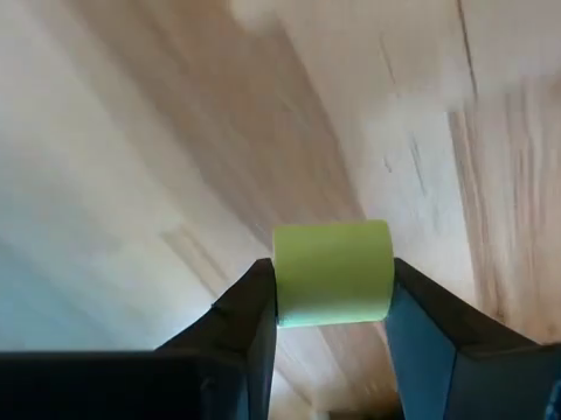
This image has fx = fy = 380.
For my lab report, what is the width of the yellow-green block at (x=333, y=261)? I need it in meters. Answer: 0.029m
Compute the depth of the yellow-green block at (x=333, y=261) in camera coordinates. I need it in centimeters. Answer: 9.3cm
